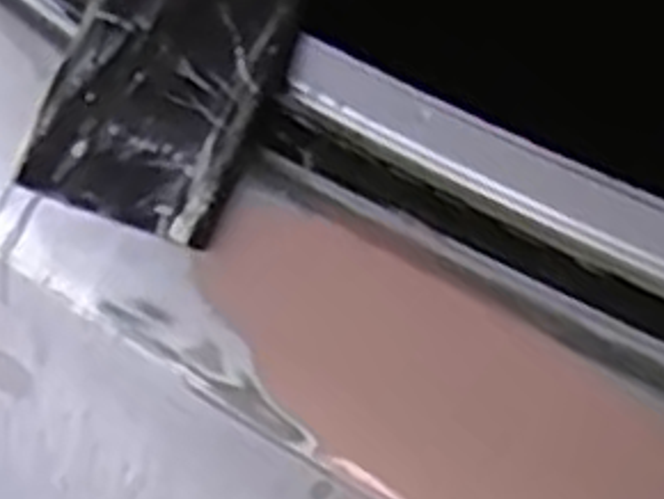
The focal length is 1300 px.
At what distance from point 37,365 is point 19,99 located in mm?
129

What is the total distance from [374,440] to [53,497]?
208 millimetres

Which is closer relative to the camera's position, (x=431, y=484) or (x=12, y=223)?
(x=431, y=484)

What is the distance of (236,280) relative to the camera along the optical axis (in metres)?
0.560

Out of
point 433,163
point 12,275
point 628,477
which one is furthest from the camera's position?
point 12,275

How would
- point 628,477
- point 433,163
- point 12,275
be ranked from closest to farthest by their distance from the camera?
point 628,477
point 433,163
point 12,275

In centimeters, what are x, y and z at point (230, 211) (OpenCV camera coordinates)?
(-4.5, -1.7, 57.1)

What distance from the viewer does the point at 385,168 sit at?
21.58 inches

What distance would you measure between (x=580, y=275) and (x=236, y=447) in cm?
16.5

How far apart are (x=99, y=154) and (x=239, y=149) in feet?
0.237

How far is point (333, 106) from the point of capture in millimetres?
573

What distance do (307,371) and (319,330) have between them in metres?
0.018

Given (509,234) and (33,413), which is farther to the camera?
(33,413)

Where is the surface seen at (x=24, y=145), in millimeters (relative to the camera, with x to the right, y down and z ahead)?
(-148, -50, 627)

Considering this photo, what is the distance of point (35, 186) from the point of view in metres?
0.621

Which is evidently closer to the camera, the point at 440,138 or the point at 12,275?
the point at 440,138

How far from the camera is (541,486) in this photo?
0.507 m

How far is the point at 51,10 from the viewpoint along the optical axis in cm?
65.0

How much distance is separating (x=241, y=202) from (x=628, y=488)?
20.5 cm

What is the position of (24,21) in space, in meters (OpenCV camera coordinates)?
(-0.155, -0.115, 0.655)

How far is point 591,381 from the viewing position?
1.638 ft

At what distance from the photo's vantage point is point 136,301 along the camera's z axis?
0.581m

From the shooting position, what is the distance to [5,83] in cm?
64.2
